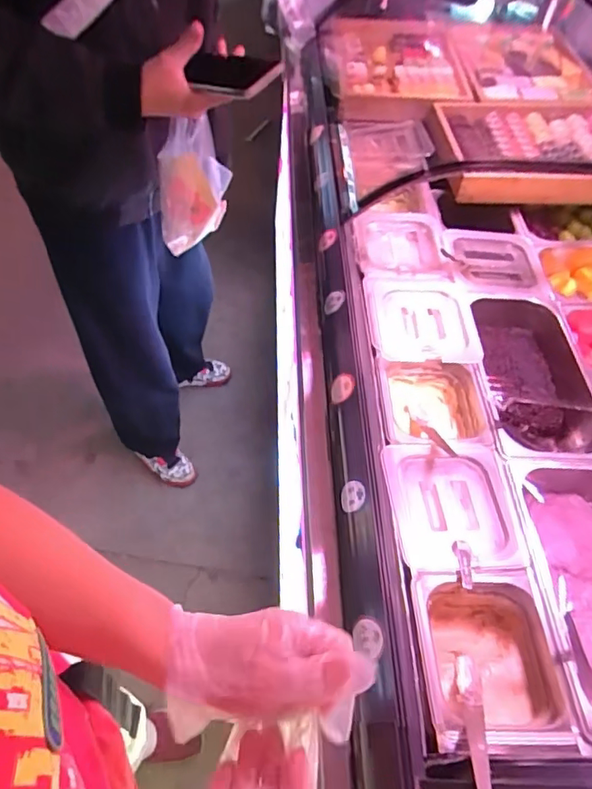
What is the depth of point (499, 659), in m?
0.56
